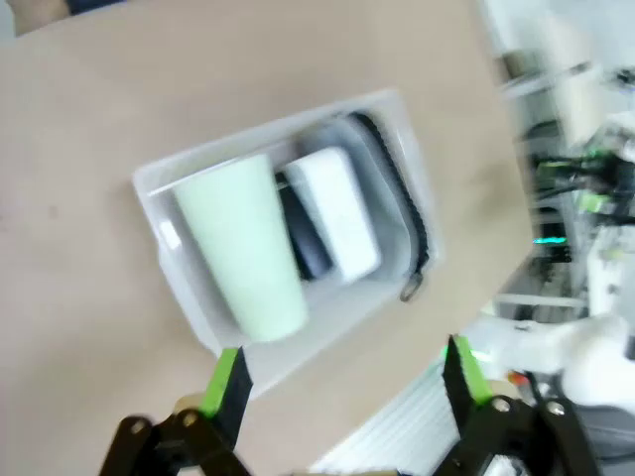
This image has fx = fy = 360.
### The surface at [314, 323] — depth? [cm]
37.6 cm

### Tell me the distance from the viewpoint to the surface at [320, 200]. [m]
0.337 m

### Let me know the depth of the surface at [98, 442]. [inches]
10.9 in

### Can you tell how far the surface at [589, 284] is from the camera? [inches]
60.9 in

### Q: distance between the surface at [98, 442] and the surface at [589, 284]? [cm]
211.5 cm

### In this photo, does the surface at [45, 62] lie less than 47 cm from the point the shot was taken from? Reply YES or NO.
YES

